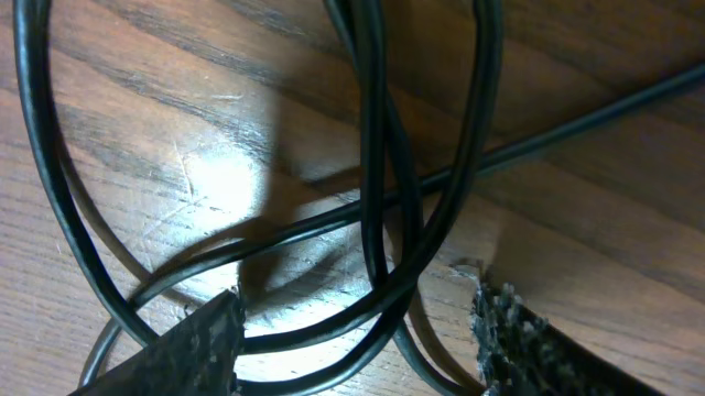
**Question:** Give me the depth of the spot at pixel (585, 245). Measure in centimeters. Reply in plain English.
**Answer:** The spot at pixel (585, 245) sits 8.7 centimetres from the camera.

**Question:** Find out if the spot at pixel (161, 282) is farther than 25 centimetres from the camera
Return a boolean.
**Answer:** false

**Question:** Distance of the spot at pixel (283, 317) relative to the spot at pixel (434, 217), in centimeters? Reply in plain English.
**Answer:** The distance of the spot at pixel (434, 217) from the spot at pixel (283, 317) is about 5.3 centimetres.

**Question:** dist the spot at pixel (585, 245) to the spot at pixel (23, 217), in centimeters? Reply in plain English.
**Answer:** Measured point to point, the spot at pixel (585, 245) and the spot at pixel (23, 217) are 14.8 centimetres apart.

**Question:** distance from the spot at pixel (507, 190) to the spot at pixel (398, 182), in centimeters? Reply in plain English.
**Answer:** The distance from the spot at pixel (507, 190) to the spot at pixel (398, 182) is 2.6 centimetres.

